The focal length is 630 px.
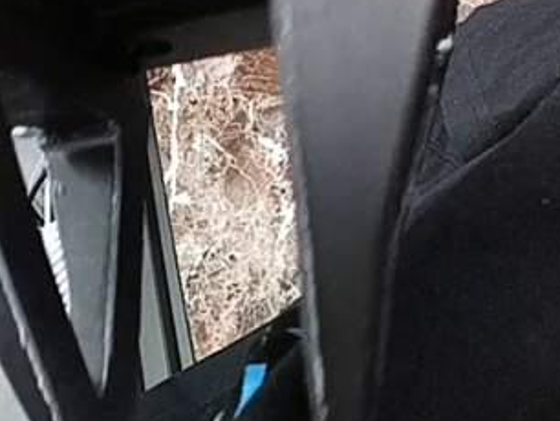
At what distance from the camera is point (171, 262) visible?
374 millimetres

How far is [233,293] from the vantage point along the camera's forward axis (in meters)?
0.334

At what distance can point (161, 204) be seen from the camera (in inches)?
16.03

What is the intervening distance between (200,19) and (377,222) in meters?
0.060

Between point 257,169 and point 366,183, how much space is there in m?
0.308

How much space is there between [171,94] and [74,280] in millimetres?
375

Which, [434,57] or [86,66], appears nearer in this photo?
[434,57]

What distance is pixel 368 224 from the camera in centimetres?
6.2

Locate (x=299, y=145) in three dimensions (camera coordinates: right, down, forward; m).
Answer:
(0.002, -0.006, 0.061)

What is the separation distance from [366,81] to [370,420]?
0.038 metres

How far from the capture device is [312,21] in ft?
0.188

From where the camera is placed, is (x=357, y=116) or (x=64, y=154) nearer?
(x=357, y=116)

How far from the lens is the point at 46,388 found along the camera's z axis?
2.99 inches

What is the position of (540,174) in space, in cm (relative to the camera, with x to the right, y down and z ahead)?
(8.7, -1.4, 19.8)

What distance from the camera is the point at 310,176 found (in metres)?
0.061

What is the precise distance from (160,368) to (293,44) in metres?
0.308

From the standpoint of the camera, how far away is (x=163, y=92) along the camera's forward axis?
18.42 inches

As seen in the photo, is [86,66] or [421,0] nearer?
[421,0]

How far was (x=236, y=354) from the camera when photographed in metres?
0.297

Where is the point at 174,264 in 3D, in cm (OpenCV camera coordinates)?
(-6.3, 3.2, 37.3)
